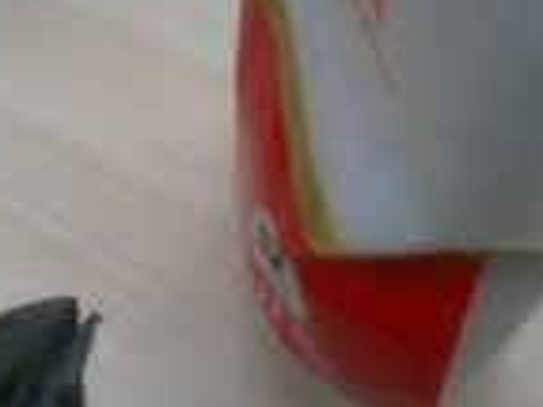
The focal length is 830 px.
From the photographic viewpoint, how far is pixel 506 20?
9.0 cm

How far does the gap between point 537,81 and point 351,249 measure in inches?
1.80

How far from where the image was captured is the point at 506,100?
9.6cm

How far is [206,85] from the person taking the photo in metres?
0.253

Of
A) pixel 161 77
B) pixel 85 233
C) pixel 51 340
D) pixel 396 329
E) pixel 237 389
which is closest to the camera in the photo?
pixel 51 340

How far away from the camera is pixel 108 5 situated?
0.284 metres

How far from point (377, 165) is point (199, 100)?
13.3cm

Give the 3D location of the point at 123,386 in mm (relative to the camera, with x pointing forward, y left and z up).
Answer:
(175, 32, -39)

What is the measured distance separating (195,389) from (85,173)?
0.076 metres

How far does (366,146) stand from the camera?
126 mm

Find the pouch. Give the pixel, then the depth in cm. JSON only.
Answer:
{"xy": [453, 85], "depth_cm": 9.9}

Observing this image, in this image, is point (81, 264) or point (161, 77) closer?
point (81, 264)

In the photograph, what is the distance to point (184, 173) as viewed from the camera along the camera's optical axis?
225mm

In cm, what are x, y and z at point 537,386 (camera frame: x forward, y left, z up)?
(17.9, -5.9, -4.0)

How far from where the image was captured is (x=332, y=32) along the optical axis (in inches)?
5.26

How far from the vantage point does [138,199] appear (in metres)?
0.217

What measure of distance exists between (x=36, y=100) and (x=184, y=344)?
10.0 centimetres

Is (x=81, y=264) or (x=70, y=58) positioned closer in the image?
(x=81, y=264)
